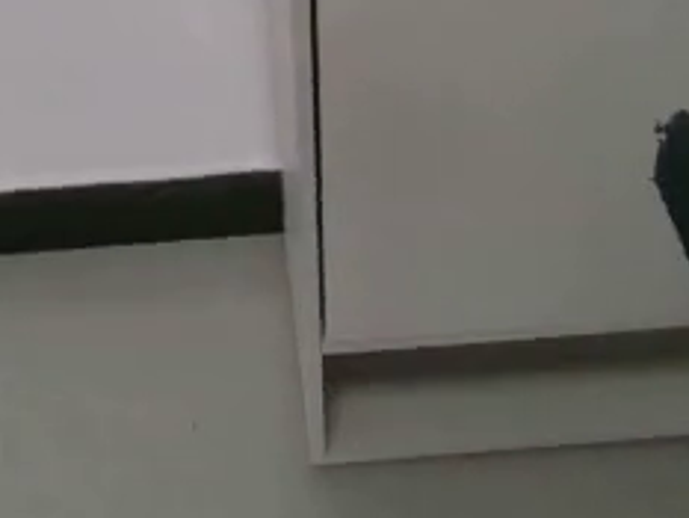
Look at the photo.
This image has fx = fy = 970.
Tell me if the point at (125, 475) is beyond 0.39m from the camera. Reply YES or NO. YES
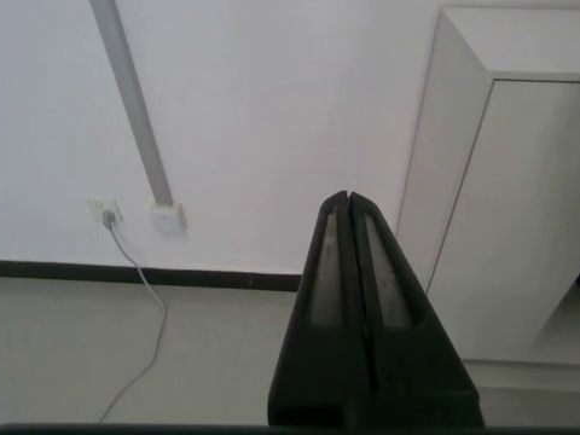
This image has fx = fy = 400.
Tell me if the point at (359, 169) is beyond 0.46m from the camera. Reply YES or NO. YES
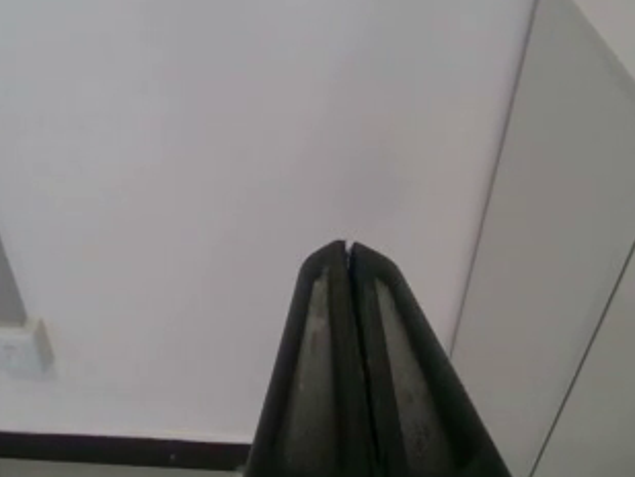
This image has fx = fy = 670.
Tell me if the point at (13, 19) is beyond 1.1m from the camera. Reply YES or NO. NO
